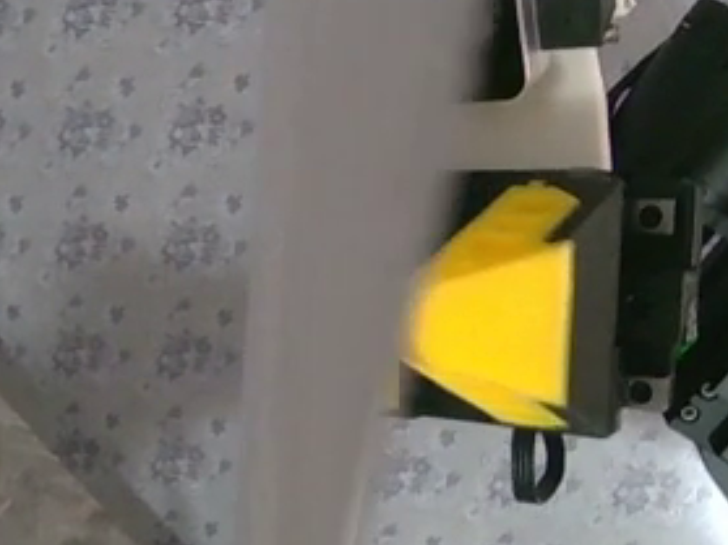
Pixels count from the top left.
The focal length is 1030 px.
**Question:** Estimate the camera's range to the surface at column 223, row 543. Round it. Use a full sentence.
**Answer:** The depth of the surface at column 223, row 543 is 80 centimeters.

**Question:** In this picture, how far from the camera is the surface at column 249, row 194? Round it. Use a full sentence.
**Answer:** The estimated depth of the surface at column 249, row 194 from the camera is 74 centimeters.

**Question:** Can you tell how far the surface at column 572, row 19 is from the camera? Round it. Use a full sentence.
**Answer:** In camera coordinates, the surface at column 572, row 19 has a depth of 27 centimeters.

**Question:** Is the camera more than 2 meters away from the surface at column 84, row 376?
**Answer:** No

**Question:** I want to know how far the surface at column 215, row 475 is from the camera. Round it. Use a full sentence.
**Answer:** Relative to the camera, the surface at column 215, row 475 sits at a depth of 79 centimeters.

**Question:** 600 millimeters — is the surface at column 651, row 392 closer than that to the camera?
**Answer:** Yes

